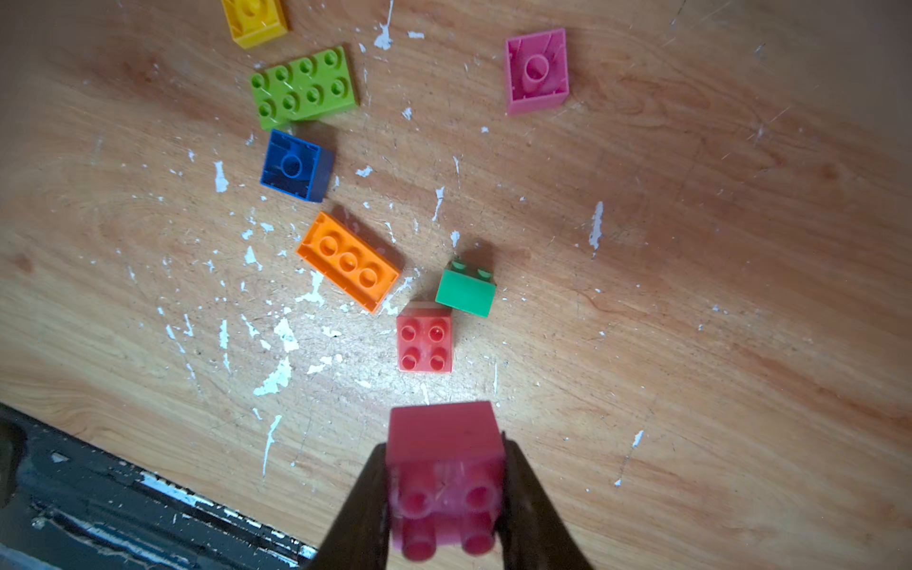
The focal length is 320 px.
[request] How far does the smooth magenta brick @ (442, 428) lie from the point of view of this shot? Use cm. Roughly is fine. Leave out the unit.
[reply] 9
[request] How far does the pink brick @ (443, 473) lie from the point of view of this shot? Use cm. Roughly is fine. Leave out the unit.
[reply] 8
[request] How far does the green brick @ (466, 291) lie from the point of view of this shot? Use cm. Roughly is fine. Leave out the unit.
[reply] 19
